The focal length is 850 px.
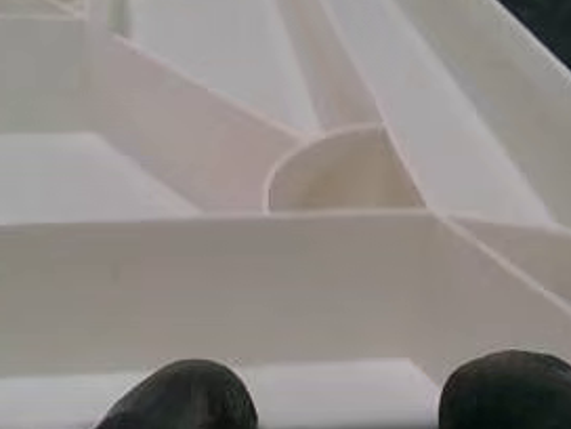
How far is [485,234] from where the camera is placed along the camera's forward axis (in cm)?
13.9

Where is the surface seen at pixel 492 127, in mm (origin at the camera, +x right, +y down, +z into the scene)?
(51, -21, 213)

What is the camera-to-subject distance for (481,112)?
22.3 cm

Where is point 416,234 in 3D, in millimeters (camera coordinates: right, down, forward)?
(20, 3, 132)

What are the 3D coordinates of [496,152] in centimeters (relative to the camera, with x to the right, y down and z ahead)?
(4.9, -1.4, 20.1)

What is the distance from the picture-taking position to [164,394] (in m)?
0.08

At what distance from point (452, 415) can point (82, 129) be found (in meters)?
0.15

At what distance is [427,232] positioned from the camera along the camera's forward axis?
5.22 inches

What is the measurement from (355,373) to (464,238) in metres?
0.03

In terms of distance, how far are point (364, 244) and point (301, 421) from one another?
0.123 ft

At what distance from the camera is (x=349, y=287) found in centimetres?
13.3

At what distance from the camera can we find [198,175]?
0.19 metres

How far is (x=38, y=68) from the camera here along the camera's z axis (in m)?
0.21

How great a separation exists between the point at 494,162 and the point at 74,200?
0.10m

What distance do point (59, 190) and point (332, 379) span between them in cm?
9.1

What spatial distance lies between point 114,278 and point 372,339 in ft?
0.14

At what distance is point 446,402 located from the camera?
9.6 cm

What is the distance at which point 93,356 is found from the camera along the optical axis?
133 millimetres
